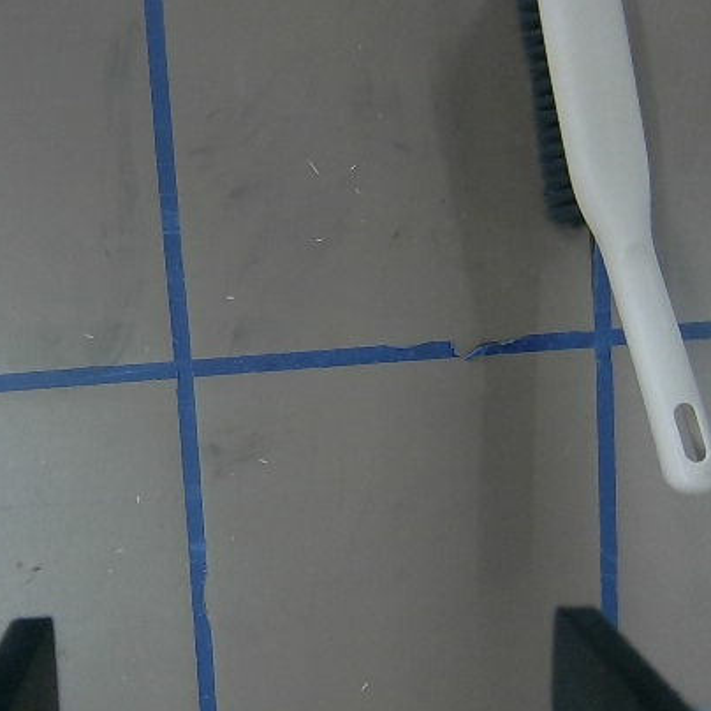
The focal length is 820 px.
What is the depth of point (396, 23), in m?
0.441
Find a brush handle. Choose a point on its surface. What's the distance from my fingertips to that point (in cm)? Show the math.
Where the fingertips would meet: pixel (298, 631), depth ≈ 16.0 cm
Brush handle: pixel (678, 417), depth ≈ 38.6 cm
Ahead = object depth − fingertip depth = 38.6 − 16.0 = 22.6 cm
Right of the fingertips ≈ 19.7 cm
Down from the fingertips ≈ -2.0 cm
Total distance = √(ahead² + right² + down²) = √(22.6² + 19.7² + (-2.0)²) = 30.0 cm
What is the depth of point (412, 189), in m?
0.451
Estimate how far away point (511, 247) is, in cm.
45.5
